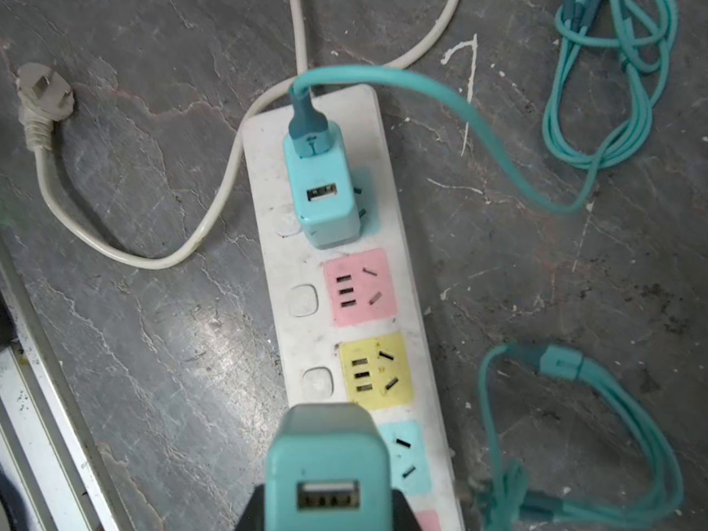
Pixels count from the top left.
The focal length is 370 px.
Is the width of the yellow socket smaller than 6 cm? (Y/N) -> Y
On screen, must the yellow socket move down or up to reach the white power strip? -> up
